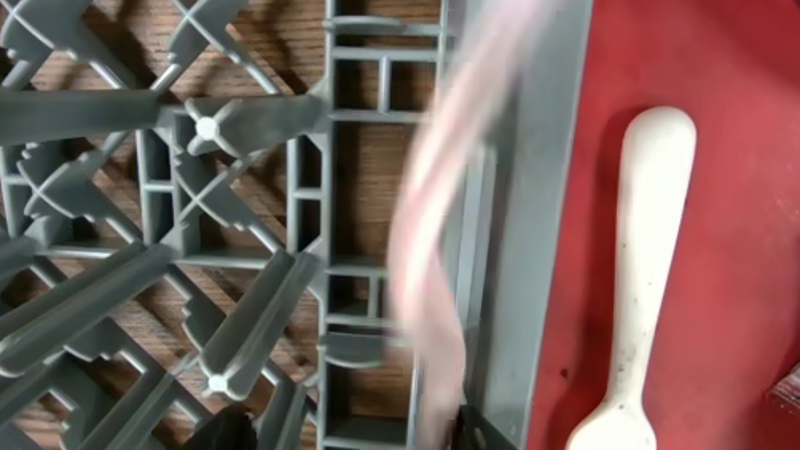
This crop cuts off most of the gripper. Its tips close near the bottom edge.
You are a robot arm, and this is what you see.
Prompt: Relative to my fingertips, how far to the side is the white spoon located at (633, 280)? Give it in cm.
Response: right by 9.8

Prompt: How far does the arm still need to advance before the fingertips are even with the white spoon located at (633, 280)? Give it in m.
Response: 0.084

